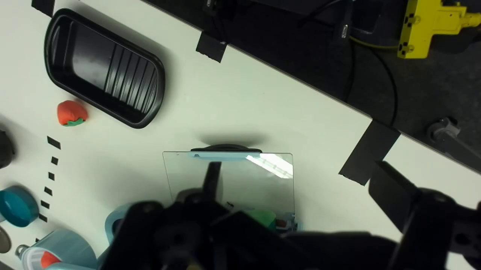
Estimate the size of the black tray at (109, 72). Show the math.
Physical size ≈ 25.3 cm
Edge pixels: (45, 38), (161, 101)
Size in the image = √((161 − 45)² + (101 − 38)²) = 132 px
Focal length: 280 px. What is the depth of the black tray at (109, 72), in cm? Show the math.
Depth = focal length × physical size ÷ size in the image = 280 × 25.3 ÷ 132 = 53.7 cm
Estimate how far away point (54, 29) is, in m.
0.517
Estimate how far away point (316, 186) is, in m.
0.519
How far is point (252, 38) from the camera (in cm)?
124.3
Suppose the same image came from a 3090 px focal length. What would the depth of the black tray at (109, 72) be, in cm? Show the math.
Depth = focal length × physical size ÷ size in the image = 3090 × 25.3 ÷ 132 = 592.2 cm
